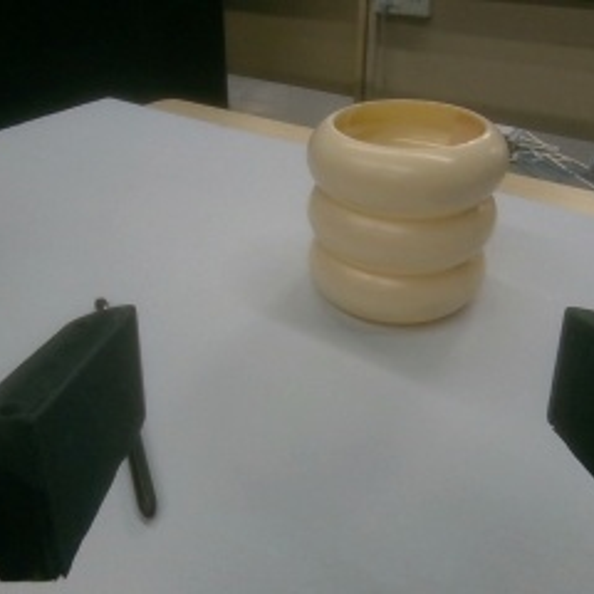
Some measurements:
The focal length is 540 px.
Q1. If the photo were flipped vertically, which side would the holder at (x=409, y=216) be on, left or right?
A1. right

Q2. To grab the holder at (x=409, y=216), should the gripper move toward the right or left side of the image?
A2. right

